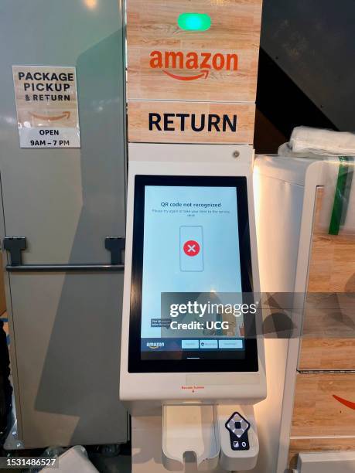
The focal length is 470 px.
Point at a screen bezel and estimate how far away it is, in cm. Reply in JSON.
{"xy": [138, 270], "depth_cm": 119.5}
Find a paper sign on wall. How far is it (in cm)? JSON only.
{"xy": [46, 106], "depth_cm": 167.4}
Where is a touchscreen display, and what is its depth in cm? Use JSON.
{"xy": [191, 269], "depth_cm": 120.5}
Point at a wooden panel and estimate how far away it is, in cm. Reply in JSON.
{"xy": [189, 132], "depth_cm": 128.8}
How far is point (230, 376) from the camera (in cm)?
115.3
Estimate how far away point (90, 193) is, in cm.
174.3
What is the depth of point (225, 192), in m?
1.261
